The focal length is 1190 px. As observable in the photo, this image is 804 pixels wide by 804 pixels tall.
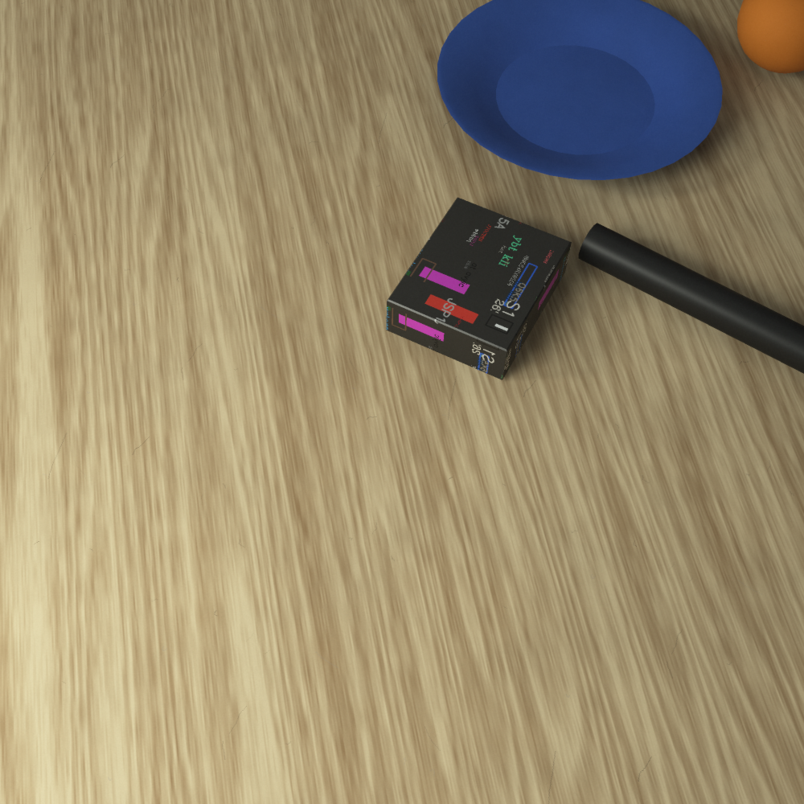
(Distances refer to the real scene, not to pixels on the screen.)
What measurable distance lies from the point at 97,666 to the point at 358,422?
193 millimetres

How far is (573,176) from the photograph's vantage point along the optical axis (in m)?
0.752

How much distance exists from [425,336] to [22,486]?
9.45 inches

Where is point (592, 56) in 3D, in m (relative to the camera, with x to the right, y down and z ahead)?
(0.135, -0.245, 0.844)

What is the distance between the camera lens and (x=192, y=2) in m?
0.873

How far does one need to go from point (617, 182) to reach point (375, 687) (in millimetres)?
378

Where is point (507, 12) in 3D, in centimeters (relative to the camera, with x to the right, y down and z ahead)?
(7.5, -27.7, 84.7)

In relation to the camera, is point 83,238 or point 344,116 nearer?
point 83,238

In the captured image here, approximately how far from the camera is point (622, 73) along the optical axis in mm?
835

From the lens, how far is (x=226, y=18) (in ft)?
2.834

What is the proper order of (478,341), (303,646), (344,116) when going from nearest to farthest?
(303,646) < (478,341) < (344,116)

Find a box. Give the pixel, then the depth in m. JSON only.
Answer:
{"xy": [477, 287], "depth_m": 0.691}

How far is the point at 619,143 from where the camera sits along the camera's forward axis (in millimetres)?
796

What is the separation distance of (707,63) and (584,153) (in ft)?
0.371

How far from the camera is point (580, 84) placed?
0.828 meters

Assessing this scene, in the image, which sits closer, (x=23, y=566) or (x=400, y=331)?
(x=23, y=566)

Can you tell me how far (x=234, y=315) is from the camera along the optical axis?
713 millimetres

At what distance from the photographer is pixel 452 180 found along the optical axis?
779 mm
